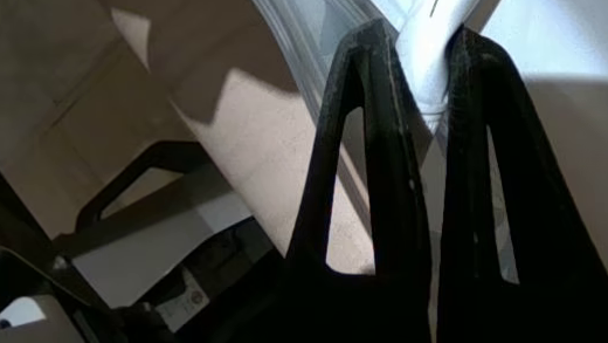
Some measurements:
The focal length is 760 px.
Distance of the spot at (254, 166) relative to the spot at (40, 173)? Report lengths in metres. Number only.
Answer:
1.001
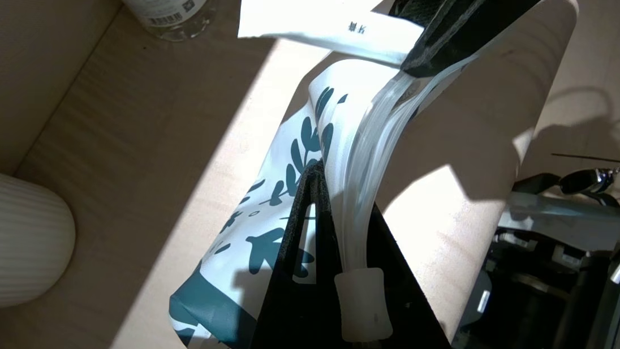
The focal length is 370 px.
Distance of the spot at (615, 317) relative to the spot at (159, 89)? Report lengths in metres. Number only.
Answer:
0.441
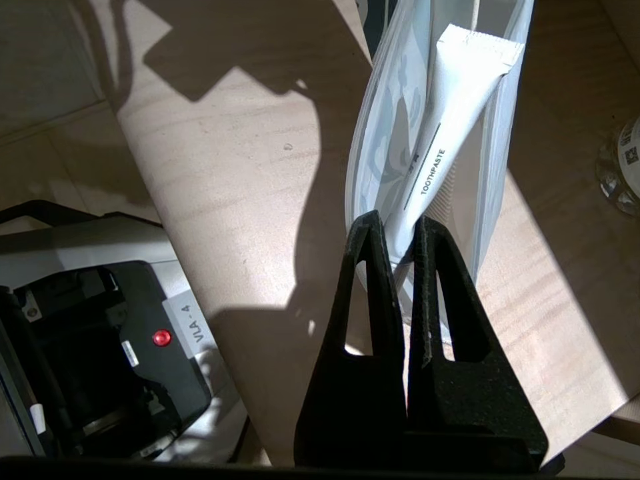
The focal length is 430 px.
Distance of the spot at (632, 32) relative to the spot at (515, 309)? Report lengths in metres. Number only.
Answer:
0.237
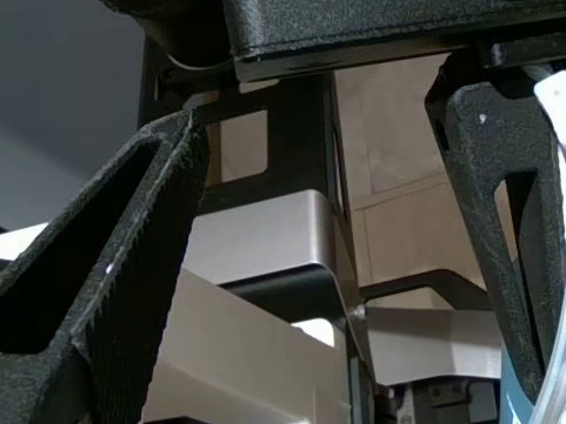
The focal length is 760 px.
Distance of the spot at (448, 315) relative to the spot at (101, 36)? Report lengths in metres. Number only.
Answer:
0.612
